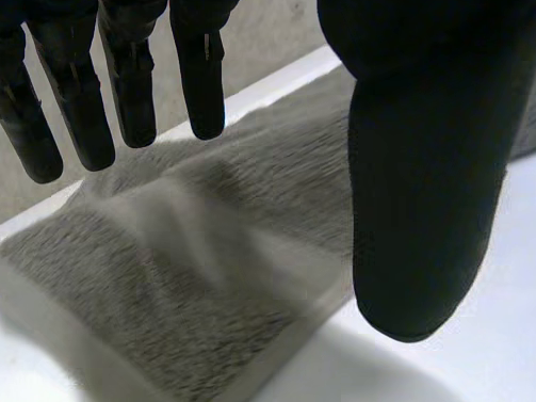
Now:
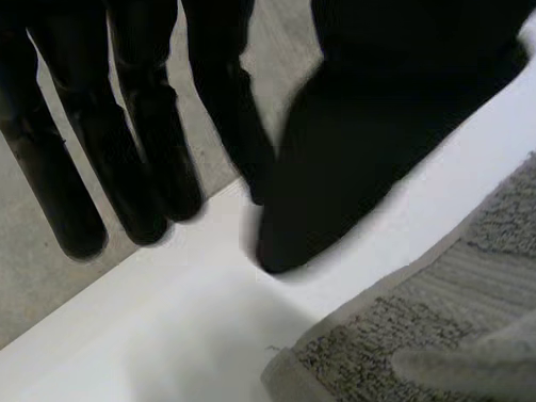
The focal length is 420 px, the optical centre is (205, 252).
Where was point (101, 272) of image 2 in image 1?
[22, 208]
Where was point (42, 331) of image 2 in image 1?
out of view
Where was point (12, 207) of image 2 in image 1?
out of view
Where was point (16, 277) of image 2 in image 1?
out of view
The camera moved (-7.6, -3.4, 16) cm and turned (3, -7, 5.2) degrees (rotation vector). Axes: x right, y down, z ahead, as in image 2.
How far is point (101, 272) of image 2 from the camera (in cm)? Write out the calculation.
Same point in image 1: (22, 208)
Lens distortion: small
Without the rotation = (22, 208) rotated by (-3, 7, -5.2) degrees = (79, 245)
Shift in y = 245 - 272 = -27 px
Pixels from centre = 245 - 252 = -7 px
Depth = (focal length * move down - pixels from centre * move ahead) / shift = (420 * (-3.4) - (-7) * 16) / (-27) = (-1428 - (-112)) / (-27) = -1316 / (-27) = 48.7 cm
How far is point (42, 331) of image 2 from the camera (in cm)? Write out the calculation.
Same point in image 1: out of view, so can't triangulate
Estimated depth: about 44.6 cm
